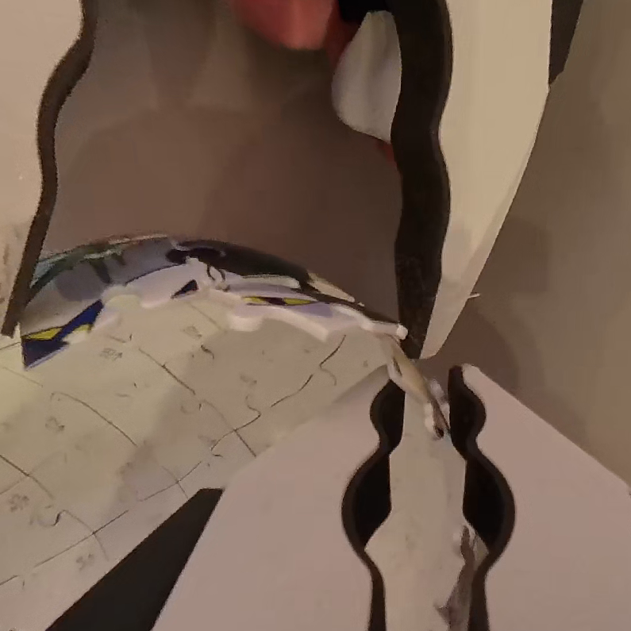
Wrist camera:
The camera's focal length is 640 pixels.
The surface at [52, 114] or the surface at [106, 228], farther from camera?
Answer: The surface at [106, 228], I'd say.
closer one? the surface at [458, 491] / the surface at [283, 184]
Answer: The surface at [458, 491].
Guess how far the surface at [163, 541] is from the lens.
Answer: Estimated at 8.6 cm.
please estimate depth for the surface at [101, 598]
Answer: Roughly 7.8 cm from the viewpoint.
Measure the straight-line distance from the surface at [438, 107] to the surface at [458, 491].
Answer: Estimated: 7.1 cm.
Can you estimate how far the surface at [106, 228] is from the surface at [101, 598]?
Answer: ~18.6 cm
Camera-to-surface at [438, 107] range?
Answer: 11.3 cm from the camera.
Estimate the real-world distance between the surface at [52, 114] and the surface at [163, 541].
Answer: About 5.8 cm.
